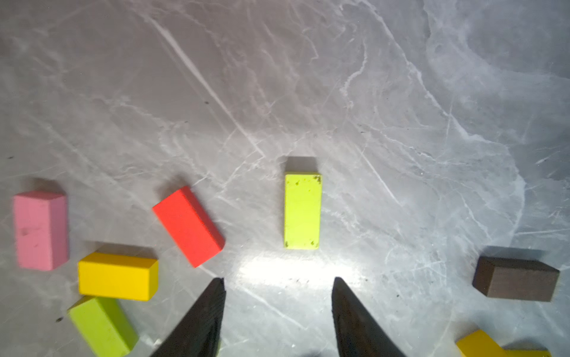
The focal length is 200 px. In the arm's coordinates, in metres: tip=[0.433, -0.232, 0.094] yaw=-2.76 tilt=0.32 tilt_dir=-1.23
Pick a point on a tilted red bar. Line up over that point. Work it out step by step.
Tilted red bar: at (188, 225)
Where the gripper would land: (274, 220)
Offset right in the picture ≈ -0.072 m
Offset up in the picture ≈ 0.001 m
Picture right, in the arm's axes = (cos(yaw), sin(yaw)) = (cos(-2.76), sin(-2.76)) = (-0.928, -0.372)
Picture up, in the arm's axes = (-sin(yaw), cos(yaw)) = (0.372, -0.928)
Move = offset right × picture right + offset up × picture up = -0.072 × (-0.928, -0.372) + 0.001 × (0.372, -0.928) = (0.067, 0.026) m
New position = tip + move = (0.433, -0.232) + (0.067, 0.026) = (0.500, -0.206) m
Distance to move = √(0.067² + 0.026²) = 0.072 m
Already lined up (within 0.02 m)? 0.072 ≥ 0.02, so no
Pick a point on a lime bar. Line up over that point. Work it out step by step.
Lime bar: at (302, 211)
Where the gripper would land: (274, 220)
Offset right in the picture ≈ 0.023 m
Offset up in the picture ≈ 0.012 m
Picture right, in the arm's axes = (cos(yaw), sin(yaw)) = (cos(-2.76), sin(-2.76)) = (-0.928, -0.372)
Picture up, in the arm's axes = (-sin(yaw), cos(yaw)) = (0.372, -0.928)
Move = offset right × picture right + offset up × picture up = 0.023 × (-0.928, -0.372) + 0.012 × (0.372, -0.928) = (-0.017, -0.020) m
New position = tip + move = (0.433, -0.232) + (-0.017, -0.020) = (0.416, -0.252) m
Distance to move = √((-0.017)² + (-0.020)²) = 0.026 m
Already lined up (within 0.02 m)? 0.026 ≥ 0.02, so no
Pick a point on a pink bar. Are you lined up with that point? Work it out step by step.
Pink bar: at (42, 230)
Where the gripper would land: (274, 220)
Offset right in the picture ≈ -0.194 m
Offset up in the picture ≈ -0.002 m
Picture right, in the arm's axes = (cos(yaw), sin(yaw)) = (cos(-2.76), sin(-2.76)) = (-0.928, -0.372)
Picture up, in the arm's axes = (-sin(yaw), cos(yaw)) = (0.372, -0.928)
Move = offset right × picture right + offset up × picture up = -0.194 × (-0.928, -0.372) + (-0.002) × (0.372, -0.928) = (0.179, 0.074) m
New position = tip + move = (0.433, -0.232) + (0.179, 0.074) = (0.612, -0.158) m
Distance to move = √(0.179² + 0.074²) = 0.194 m
Lined up (within 0.02 m)? 0.194 ≥ 0.02, so no
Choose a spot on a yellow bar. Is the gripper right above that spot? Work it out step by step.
Yellow bar: at (117, 276)
Where the gripper would land: (274, 220)
Offset right in the picture ≈ -0.137 m
Offset up in the picture ≈ -0.042 m
Picture right, in the arm's axes = (cos(yaw), sin(yaw)) = (cos(-2.76), sin(-2.76)) = (-0.928, -0.372)
Picture up, in the arm's axes = (-sin(yaw), cos(yaw)) = (0.372, -0.928)
Move = offset right × picture right + offset up × picture up = -0.137 × (-0.928, -0.372) + (-0.042) × (0.372, -0.928) = (0.112, 0.090) m
New position = tip + move = (0.433, -0.232) + (0.112, 0.090) = (0.545, -0.142) m
Distance to move = √(0.112² + 0.090²) = 0.144 m
Lined up (within 0.02 m)? 0.144 ≥ 0.02, so no
